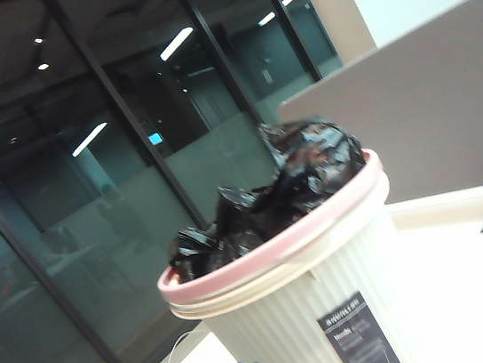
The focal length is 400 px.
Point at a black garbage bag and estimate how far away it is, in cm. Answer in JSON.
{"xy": [286, 184], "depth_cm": 34.3}
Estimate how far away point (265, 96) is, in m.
3.923
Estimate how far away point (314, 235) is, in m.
0.300
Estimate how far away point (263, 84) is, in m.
3.937
